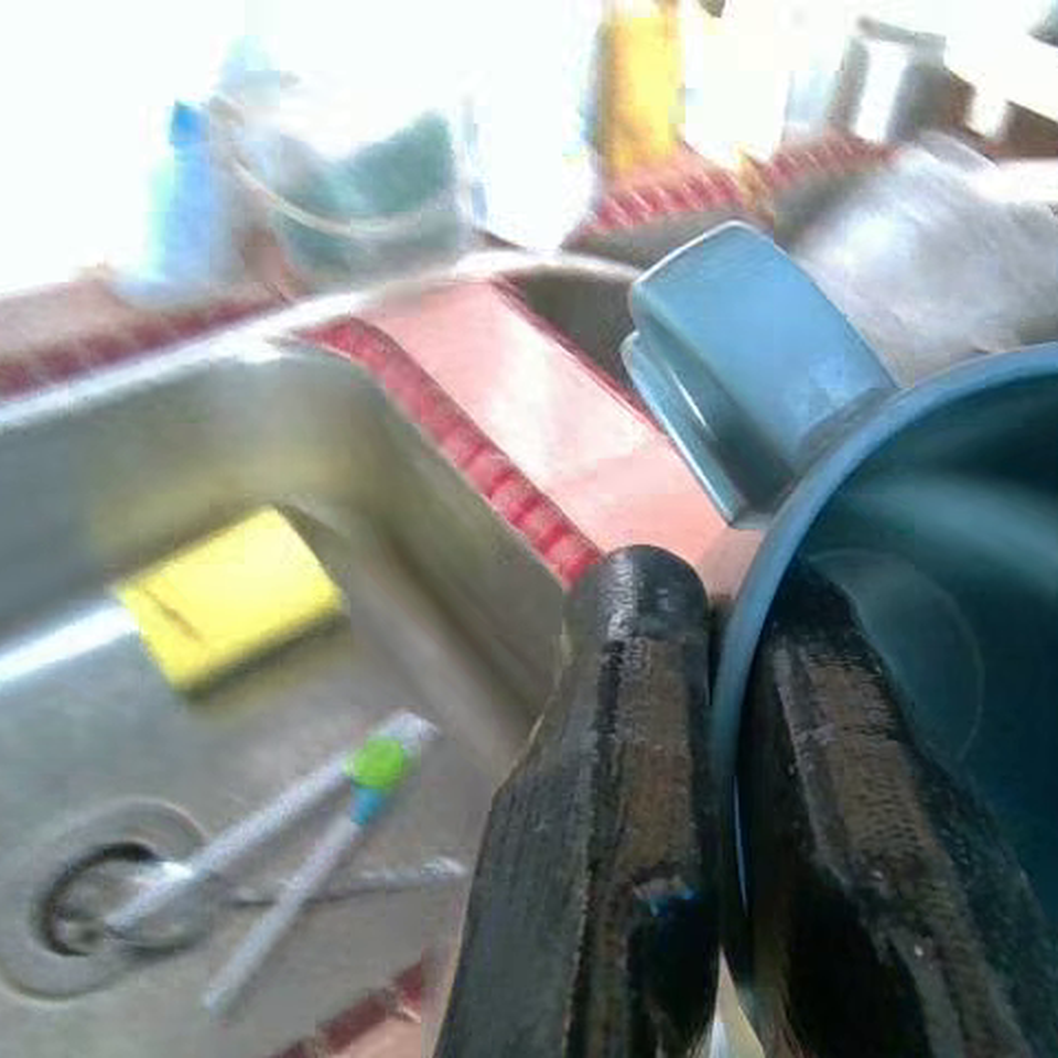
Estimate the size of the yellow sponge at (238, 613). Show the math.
True span ≈ 7.1 cm
Opposite edges: (200, 540), (261, 657)
Span in the image = √((261 − 200)² + (657 − 540)²) = 132 px
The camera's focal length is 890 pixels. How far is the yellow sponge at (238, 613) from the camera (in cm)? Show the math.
Depth = focal length × true span / span in the image = 890 × 7.1 / 132 = 47.9 cm
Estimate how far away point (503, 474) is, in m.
0.36
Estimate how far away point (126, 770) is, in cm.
42.0
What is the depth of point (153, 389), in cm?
40.0
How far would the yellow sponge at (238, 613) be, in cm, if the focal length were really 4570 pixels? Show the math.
Depth = focal length × true span / span in the image = 4570 × 7.1 / 132 = 245.8 cm
